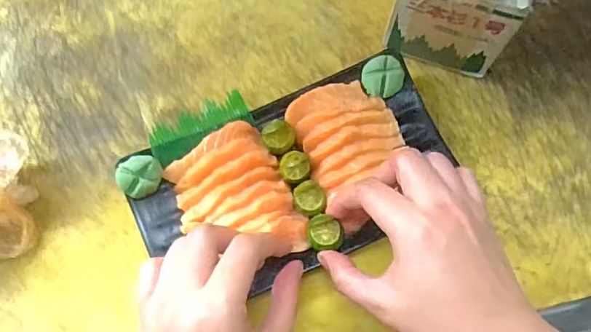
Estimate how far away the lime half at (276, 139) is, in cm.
34.7
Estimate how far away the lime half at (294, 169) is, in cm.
34.5
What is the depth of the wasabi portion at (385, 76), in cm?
35.9
